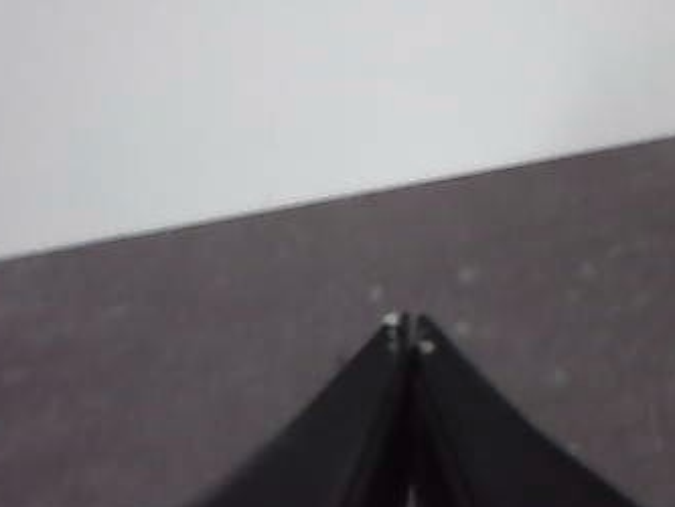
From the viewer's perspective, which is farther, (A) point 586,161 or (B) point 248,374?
(A) point 586,161

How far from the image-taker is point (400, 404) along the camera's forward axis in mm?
113

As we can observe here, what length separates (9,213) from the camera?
0.797 m

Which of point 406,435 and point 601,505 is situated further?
point 406,435

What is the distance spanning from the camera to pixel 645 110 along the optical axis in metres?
0.789

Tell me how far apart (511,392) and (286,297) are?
0.205 m

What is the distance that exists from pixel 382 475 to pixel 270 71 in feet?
2.227

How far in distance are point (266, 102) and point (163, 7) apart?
0.112 meters

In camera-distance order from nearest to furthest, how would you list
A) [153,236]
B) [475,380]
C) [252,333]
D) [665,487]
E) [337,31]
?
[475,380]
[665,487]
[252,333]
[337,31]
[153,236]

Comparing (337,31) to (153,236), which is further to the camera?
(153,236)

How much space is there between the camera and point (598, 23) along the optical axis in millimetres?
756

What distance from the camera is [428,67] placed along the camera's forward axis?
2.505 feet

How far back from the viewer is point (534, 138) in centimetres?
79.4

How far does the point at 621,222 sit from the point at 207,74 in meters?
0.351

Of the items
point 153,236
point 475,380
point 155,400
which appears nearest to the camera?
point 475,380

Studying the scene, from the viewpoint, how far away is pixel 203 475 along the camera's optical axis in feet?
1.610

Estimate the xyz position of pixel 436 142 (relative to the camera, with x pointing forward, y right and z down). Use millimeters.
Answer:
(791, 86, -96)

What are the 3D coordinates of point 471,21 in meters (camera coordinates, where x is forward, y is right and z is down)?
(0.749, 0.111, -0.194)

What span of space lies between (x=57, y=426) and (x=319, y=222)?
11.20 inches

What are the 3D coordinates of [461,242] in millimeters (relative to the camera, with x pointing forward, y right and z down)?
(684, 92, -8)

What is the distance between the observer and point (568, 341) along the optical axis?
537 millimetres

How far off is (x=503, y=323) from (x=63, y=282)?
0.365 meters

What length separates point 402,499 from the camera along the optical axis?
0.125m
